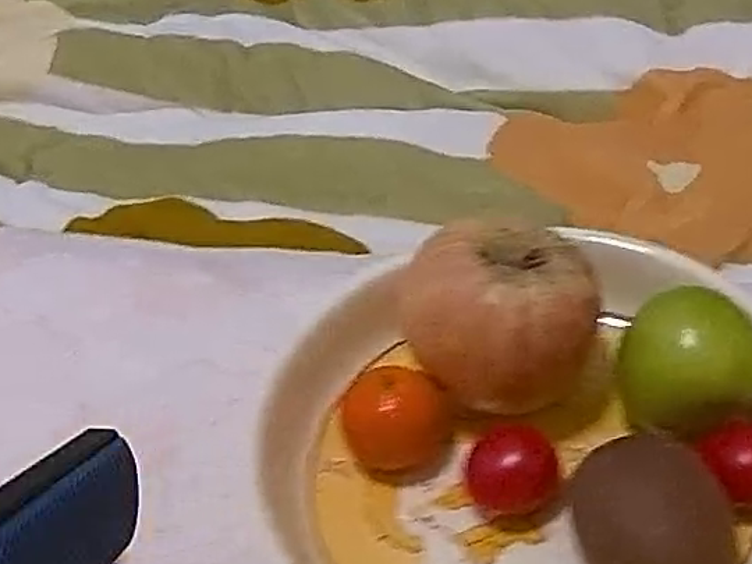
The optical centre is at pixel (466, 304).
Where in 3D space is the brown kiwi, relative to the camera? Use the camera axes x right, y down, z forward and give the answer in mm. (58, 101, 302)
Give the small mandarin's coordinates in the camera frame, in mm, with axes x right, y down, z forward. (-21, 75, 351)
